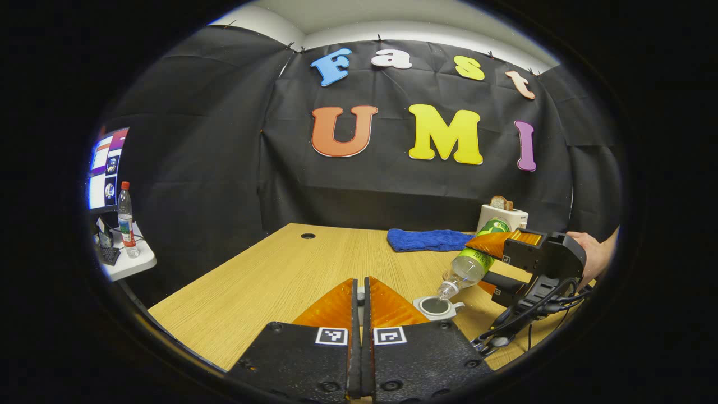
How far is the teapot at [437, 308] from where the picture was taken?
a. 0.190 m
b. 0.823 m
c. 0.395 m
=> a
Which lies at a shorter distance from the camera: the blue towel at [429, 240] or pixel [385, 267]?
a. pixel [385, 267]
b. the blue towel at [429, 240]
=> a
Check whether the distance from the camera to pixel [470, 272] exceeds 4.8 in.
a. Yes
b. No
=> a
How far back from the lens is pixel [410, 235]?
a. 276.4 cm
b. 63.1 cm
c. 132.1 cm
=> b
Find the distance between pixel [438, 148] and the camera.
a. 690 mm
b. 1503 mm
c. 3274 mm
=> a
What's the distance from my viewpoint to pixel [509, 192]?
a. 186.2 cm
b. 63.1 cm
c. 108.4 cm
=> b
